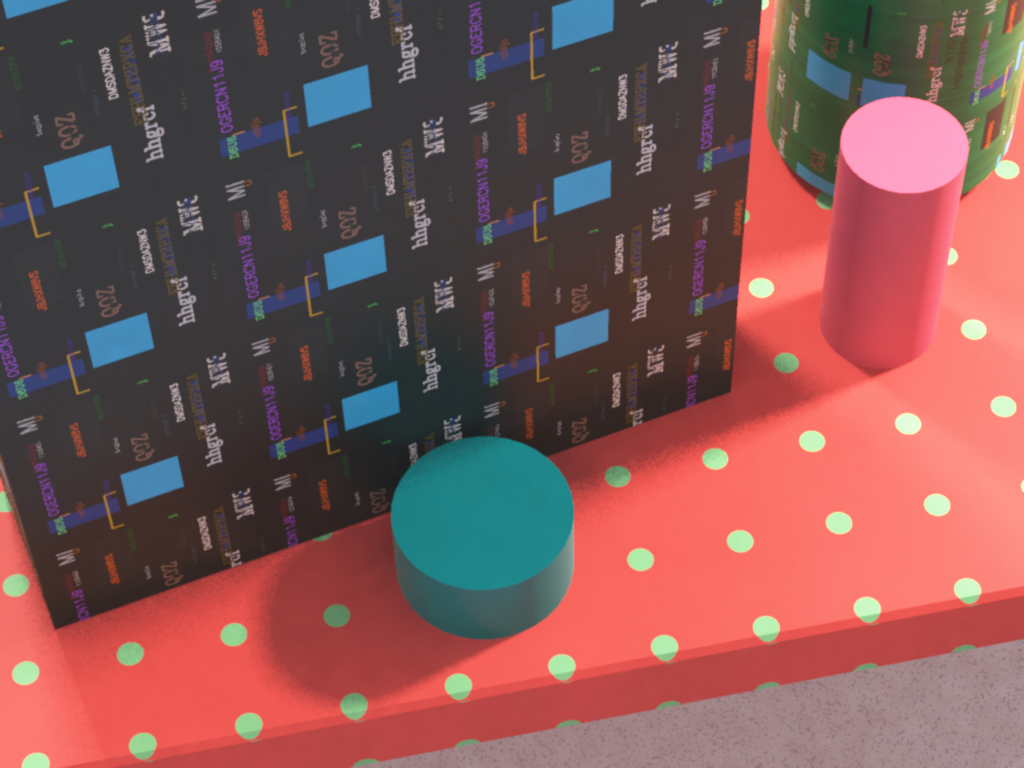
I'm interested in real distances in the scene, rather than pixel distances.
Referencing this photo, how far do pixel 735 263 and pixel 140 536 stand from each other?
18.5 cm

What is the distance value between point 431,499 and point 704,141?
0.132 metres

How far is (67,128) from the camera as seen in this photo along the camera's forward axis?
23.91 inches

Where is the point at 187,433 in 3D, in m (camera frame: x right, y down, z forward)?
(-0.087, 0.013, 0.715)

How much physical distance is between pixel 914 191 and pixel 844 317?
0.216ft

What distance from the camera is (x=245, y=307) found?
683 millimetres

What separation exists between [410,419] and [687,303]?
8.6 cm

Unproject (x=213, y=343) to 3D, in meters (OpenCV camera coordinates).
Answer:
(-0.078, -0.011, 0.689)

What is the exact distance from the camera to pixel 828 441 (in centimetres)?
79.6

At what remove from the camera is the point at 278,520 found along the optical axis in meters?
0.764

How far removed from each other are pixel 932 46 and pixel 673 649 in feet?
0.634

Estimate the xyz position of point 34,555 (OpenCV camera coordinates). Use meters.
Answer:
(-0.131, 0.047, 0.730)

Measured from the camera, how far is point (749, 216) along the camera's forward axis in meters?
0.848

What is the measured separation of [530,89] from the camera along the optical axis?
0.661 meters

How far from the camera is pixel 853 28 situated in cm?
78.3

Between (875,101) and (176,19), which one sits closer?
(176,19)

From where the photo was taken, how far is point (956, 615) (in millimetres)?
767

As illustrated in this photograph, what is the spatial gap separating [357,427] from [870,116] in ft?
0.565

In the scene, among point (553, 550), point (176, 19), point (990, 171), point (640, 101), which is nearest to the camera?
point (176, 19)

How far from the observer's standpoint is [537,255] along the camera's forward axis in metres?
0.715

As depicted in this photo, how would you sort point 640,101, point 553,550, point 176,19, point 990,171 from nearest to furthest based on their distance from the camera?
point 176,19, point 640,101, point 553,550, point 990,171

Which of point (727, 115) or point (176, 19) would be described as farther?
point (727, 115)
